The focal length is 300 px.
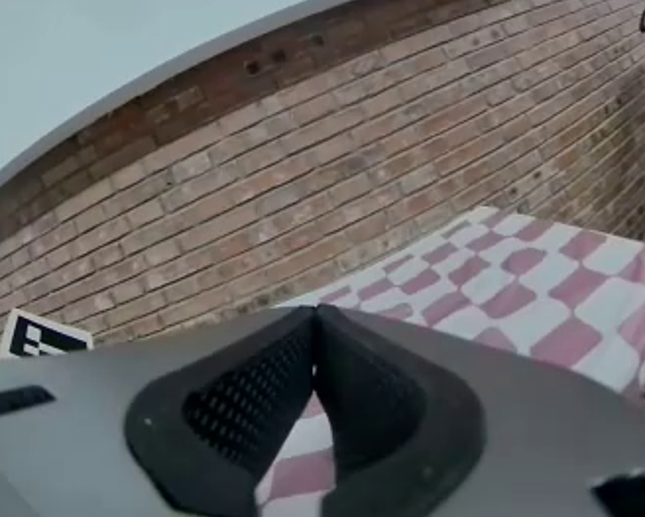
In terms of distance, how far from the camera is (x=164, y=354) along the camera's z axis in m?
0.078

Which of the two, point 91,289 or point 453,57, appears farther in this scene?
point 91,289

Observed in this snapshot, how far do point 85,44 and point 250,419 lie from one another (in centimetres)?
85.9

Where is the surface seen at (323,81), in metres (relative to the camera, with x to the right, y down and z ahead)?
(0.002, -0.449, 0.670)

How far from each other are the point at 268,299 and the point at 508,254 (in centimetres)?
59.9

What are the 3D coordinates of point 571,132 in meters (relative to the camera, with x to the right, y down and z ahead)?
(0.841, -0.358, 0.759)

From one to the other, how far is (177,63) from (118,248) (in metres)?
0.541

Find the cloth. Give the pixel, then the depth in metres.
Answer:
[539, 284], 0.435 metres

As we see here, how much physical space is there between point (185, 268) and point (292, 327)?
78.7 cm

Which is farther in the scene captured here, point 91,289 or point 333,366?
point 91,289

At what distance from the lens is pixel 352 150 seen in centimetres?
73.1

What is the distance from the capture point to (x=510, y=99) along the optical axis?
714 mm

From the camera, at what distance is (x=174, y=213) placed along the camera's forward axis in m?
0.753

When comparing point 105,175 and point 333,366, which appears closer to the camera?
point 333,366

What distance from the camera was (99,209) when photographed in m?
0.737

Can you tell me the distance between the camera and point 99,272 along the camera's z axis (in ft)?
2.605

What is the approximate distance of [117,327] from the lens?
0.849m

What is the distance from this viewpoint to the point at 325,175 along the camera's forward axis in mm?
747
